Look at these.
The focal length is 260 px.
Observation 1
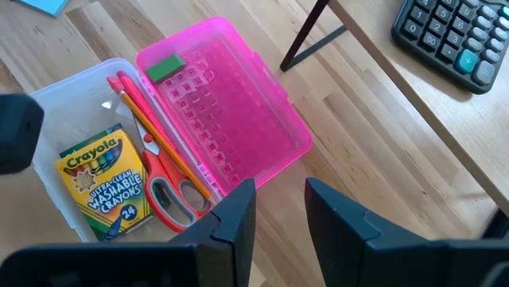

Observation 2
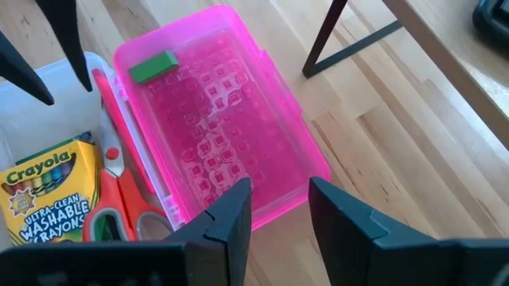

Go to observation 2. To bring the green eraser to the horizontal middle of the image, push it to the right.
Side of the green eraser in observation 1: left.
